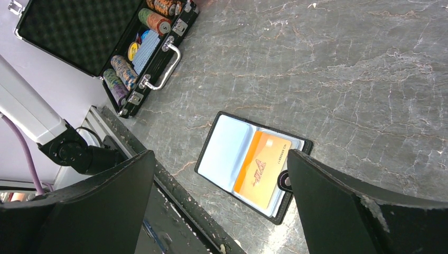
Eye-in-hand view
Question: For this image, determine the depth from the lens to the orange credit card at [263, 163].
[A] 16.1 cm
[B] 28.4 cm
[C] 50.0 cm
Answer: [B] 28.4 cm

